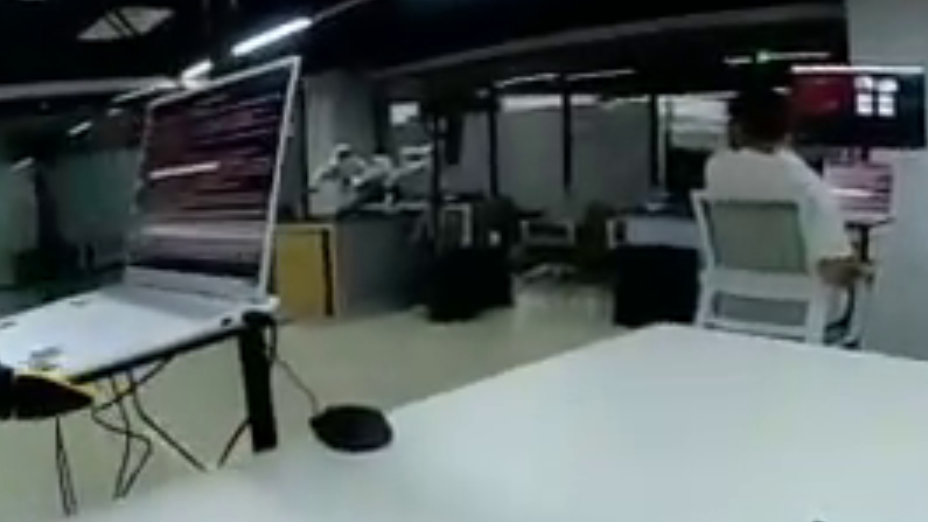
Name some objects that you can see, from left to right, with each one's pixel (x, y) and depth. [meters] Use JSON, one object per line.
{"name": "computer monitor", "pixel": [211, 162], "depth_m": 0.766}
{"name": "black computer mouse", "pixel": [341, 425], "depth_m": 0.756}
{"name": "white desk", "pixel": [639, 229], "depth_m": 4.451}
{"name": "white office chair", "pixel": [758, 275], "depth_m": 2.378}
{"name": "computer monitor", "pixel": [835, 106], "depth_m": 2.974}

